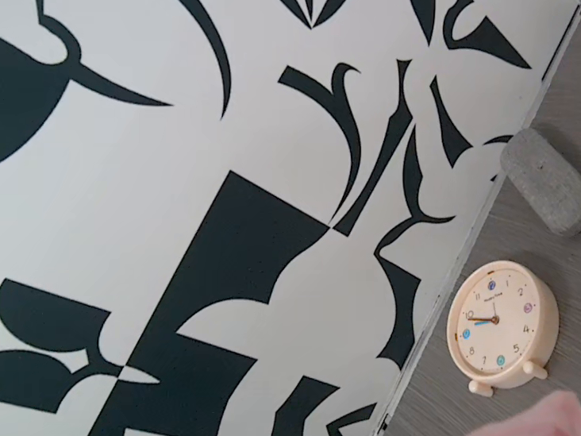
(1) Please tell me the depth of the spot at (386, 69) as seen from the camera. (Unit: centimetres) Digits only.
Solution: 63
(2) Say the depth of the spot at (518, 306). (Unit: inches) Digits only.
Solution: 20
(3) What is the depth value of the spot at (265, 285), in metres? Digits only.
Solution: 0.63
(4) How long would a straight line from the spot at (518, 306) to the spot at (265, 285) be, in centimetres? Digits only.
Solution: 28
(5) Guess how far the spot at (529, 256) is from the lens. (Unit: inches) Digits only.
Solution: 22
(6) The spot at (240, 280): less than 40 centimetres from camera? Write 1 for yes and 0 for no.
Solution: 0
